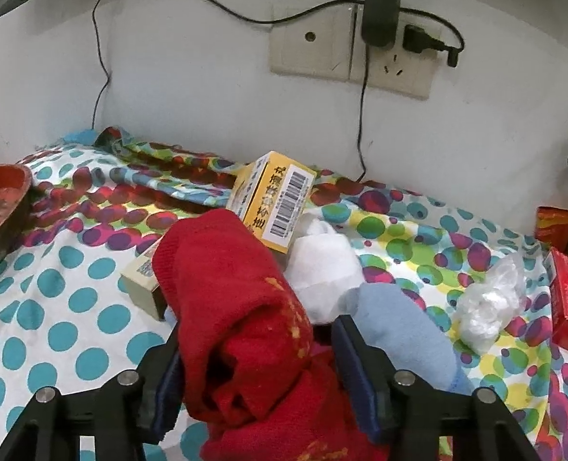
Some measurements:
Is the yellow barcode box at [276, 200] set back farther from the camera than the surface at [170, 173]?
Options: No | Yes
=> No
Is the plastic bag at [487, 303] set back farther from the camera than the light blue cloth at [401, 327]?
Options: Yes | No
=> Yes
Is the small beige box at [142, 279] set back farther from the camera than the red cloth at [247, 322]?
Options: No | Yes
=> Yes
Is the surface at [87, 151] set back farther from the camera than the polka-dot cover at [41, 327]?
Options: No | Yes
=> Yes
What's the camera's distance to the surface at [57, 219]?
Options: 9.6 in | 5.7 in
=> 9.6 in
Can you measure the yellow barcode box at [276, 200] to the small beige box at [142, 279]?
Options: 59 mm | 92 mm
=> 92 mm
